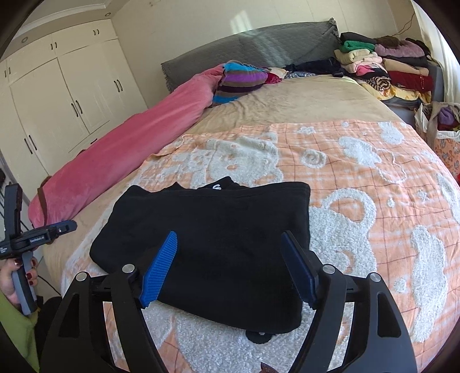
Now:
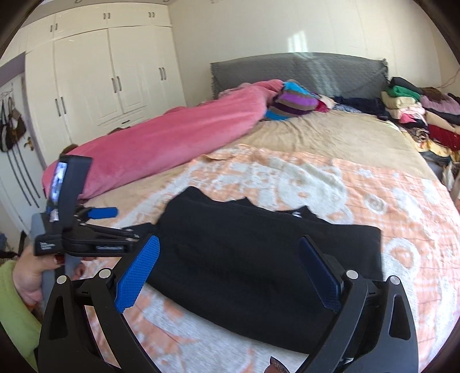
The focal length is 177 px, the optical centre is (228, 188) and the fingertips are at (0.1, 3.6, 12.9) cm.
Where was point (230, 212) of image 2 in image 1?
[160, 199]
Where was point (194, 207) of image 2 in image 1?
[134, 203]
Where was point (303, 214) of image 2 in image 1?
[223, 185]
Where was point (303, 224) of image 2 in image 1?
[222, 195]
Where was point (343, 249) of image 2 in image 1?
[254, 211]
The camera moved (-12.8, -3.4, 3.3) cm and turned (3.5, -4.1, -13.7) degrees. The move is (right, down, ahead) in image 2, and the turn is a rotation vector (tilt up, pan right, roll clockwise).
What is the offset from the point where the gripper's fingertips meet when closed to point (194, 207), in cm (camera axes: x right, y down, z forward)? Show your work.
Same point in image 1: (134, 203)
Lens distortion: too large to triangulate
Depth by eye ≈ 34.0 cm
Right of the camera ≈ -6.7 cm
Down from the camera ≈ 3.8 cm
Offset = (right, down, depth) - fingertips = (-6.7, 3.8, 34.0) - (0.1, 3.6, 12.9) = (-6.8, 0.2, 21.1) cm
Between the fingers? no
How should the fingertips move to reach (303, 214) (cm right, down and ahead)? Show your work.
Same point in image 1: (223, 185)
Lens distortion: too large to triangulate
Depth by eye ≈ 31.0 cm
Right of the camera ≈ 14.2 cm
Down from the camera ≈ 5.0 cm
Offset = (right, down, depth) - fingertips = (14.2, 5.0, 31.0) - (0.1, 3.6, 12.9) = (14.1, 1.4, 18.1) cm
Between the fingers? no
